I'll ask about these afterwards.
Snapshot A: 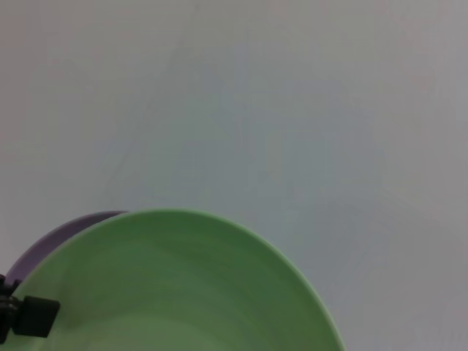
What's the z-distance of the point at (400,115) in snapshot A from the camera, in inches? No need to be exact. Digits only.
22
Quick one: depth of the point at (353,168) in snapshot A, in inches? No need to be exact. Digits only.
22
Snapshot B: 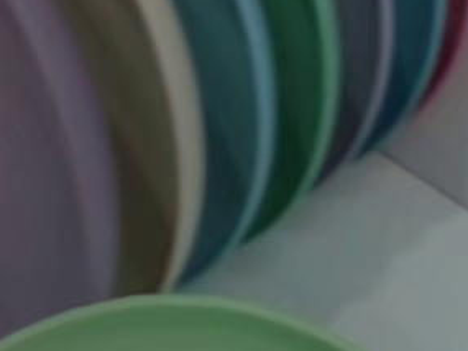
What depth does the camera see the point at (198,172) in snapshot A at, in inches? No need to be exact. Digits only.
23
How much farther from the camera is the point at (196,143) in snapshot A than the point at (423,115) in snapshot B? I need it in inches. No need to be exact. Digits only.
5
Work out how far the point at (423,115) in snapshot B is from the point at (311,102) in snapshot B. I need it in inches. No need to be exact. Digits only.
6
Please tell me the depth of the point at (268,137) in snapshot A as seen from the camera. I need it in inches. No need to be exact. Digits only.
23
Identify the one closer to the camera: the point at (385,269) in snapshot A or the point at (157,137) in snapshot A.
point at (385,269) in snapshot A
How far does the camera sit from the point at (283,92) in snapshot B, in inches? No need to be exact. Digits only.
13
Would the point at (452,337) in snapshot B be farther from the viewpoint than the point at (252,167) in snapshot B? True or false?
True.
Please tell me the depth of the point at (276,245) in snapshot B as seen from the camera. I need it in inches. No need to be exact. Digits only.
18
